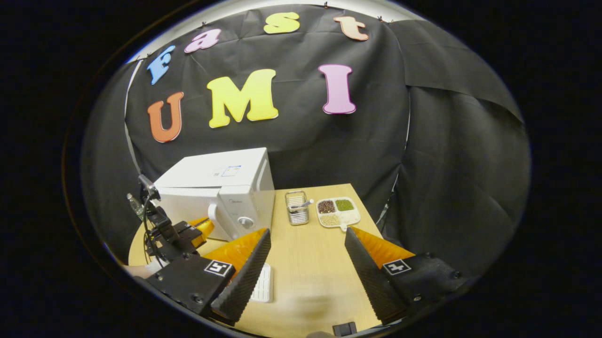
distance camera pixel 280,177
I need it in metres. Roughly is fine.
~0.83 metres
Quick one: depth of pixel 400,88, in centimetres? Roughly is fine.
~58 centimetres
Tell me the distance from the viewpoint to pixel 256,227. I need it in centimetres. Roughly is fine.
~39 centimetres
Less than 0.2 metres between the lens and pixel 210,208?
Nope
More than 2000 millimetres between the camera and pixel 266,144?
Nope
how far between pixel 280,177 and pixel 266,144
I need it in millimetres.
~224 millimetres
